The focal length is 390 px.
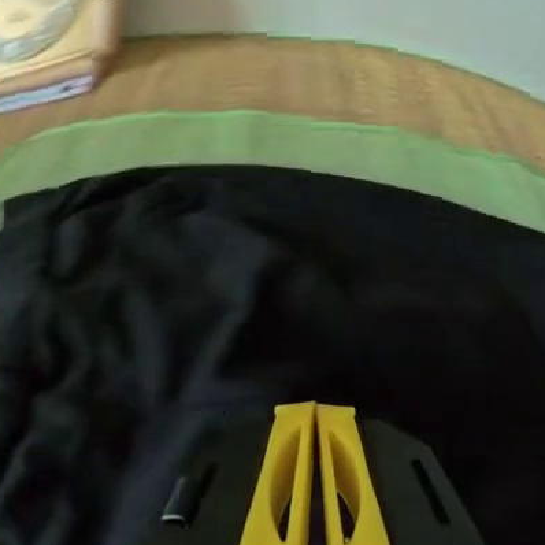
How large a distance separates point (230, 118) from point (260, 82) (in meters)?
0.106

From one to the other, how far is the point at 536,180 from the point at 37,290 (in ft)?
1.938

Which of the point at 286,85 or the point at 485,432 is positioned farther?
the point at 286,85

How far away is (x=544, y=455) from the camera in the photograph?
23.7 cm

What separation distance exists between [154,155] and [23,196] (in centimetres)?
14.2

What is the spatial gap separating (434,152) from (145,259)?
365 mm

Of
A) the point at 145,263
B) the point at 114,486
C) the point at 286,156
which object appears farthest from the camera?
the point at 286,156

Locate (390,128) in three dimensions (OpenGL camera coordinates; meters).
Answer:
(0.143, 0.194, -0.489)

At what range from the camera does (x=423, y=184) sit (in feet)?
1.392

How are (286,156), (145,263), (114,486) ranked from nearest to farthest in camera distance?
(114,486)
(145,263)
(286,156)

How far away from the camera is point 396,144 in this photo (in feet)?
1.529

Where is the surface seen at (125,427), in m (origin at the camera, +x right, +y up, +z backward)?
(-0.099, -0.094, -0.230)

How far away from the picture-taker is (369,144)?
0.459 m

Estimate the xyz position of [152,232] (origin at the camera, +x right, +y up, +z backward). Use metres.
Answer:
(-0.098, 0.037, -0.324)

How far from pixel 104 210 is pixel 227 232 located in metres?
0.113

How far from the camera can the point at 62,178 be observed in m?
0.412

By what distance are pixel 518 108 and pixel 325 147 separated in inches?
17.00

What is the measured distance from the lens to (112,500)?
8.10 inches

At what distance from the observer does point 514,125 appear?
56.2cm

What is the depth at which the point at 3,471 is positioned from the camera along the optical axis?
0.698 feet

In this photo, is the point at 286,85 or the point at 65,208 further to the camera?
the point at 286,85

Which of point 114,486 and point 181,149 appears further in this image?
point 181,149

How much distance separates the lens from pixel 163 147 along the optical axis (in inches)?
17.26
